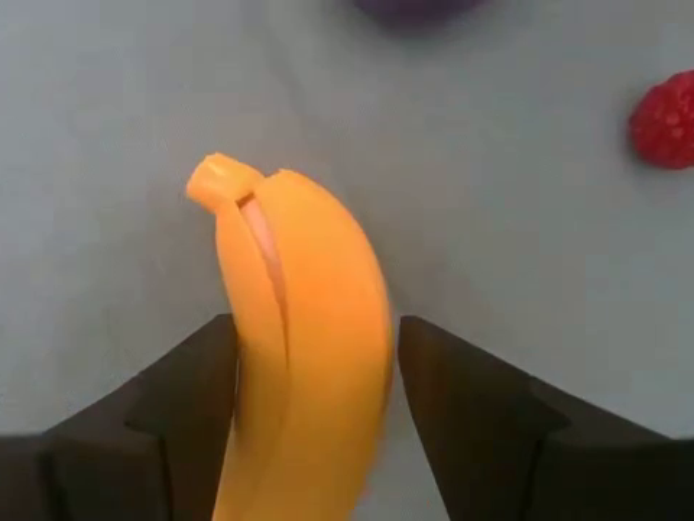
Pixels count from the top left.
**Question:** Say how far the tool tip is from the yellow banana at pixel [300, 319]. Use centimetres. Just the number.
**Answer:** 1.6

